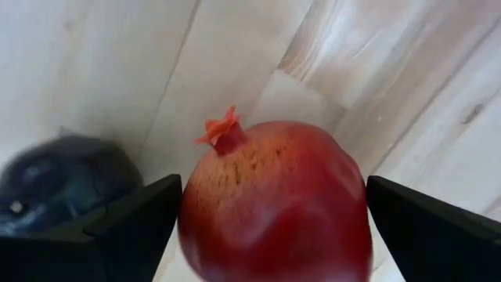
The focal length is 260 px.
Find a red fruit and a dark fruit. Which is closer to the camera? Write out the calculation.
Red fruit: at (273, 207), depth ≈ 7.7 cm
Dark fruit: at (63, 184), depth ≈ 10.1 cm
Compare the depths: 7.7 < 10.1
Answer: red fruit
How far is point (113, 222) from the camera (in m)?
0.065
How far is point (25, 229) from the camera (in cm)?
9.6
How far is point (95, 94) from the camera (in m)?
0.124
